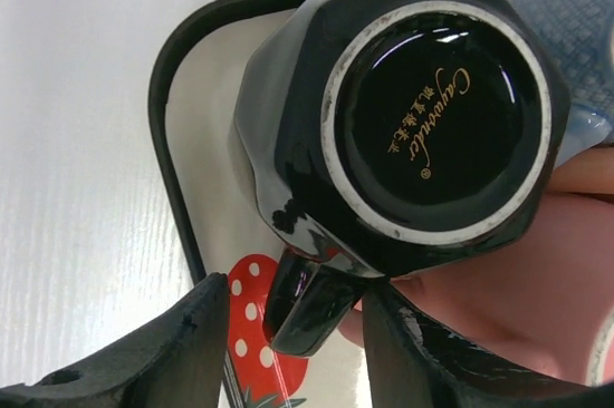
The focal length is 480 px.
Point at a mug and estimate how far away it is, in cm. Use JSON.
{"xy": [402, 110], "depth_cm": 8.8}
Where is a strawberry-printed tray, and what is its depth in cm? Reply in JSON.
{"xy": [300, 399], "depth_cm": 21.4}
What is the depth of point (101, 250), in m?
0.196
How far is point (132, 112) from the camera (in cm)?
19.0
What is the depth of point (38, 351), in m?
0.198
